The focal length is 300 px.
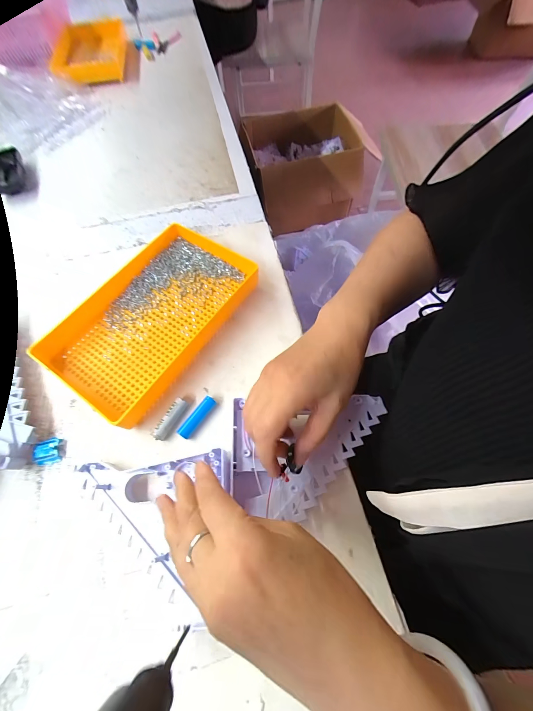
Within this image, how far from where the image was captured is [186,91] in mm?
643

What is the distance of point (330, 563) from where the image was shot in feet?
0.550

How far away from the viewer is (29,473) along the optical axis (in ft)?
1.001

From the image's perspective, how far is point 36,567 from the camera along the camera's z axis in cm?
27.1

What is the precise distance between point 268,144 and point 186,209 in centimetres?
112.4

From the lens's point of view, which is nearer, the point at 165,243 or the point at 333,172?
the point at 165,243

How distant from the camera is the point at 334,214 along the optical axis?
4.483 ft

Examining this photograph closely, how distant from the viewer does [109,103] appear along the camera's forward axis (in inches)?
24.51

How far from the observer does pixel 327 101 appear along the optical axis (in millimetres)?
2174

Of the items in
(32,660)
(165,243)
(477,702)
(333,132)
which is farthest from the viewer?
(333,132)

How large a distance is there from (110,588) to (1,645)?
0.090 meters

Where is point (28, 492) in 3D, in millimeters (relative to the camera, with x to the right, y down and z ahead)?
(-240, 138, 298)

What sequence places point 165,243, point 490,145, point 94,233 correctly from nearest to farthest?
point 165,243 → point 94,233 → point 490,145

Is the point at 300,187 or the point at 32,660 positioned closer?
the point at 32,660

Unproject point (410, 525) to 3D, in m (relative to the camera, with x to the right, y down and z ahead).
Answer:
(0.107, 0.127, 0.222)

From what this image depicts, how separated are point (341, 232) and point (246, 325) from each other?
0.681m

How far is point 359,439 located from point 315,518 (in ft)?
0.282

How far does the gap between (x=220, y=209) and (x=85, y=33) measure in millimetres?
698

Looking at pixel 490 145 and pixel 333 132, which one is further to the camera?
pixel 333 132

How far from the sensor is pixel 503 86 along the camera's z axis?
1.846 meters

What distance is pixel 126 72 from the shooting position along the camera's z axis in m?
0.666

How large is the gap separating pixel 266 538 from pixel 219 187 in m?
0.514

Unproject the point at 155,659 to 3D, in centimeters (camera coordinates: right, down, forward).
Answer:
(-8.8, 24.0, 23.5)
